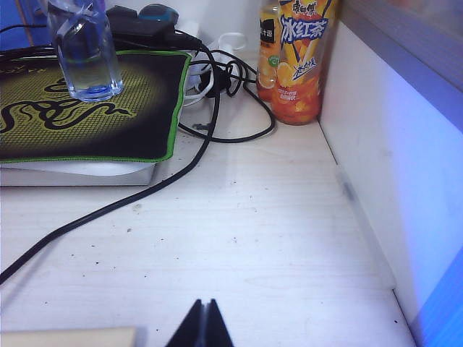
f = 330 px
After going 200 mm forward, am I still short of the bottle at x=77, y=22? Yes or no? Yes.
wrist camera vertical offset from the gripper's centerline to the bottle at x=77, y=22
Reply in plain English. Measured in the wrist cam image, the bottle at x=77, y=22's vertical distance from the end effector's aim line is 41 mm up.
Sideways, where's the bottle at x=77, y=22 compared to the fingertips? Reply in plain English. The TCP must translate sideways to align with the bottle at x=77, y=22, by 142 mm left.
